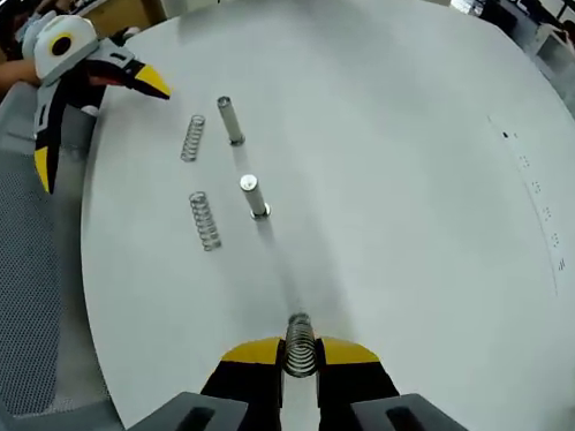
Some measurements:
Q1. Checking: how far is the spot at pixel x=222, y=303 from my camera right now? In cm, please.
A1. ~18.1 cm

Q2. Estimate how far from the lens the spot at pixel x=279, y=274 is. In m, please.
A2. ~0.187 m

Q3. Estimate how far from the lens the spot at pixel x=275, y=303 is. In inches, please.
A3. ~7.1 in

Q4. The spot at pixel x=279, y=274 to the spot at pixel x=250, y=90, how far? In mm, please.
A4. ~208 mm

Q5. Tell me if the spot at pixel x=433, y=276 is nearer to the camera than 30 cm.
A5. yes

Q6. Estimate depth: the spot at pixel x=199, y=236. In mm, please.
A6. ~200 mm

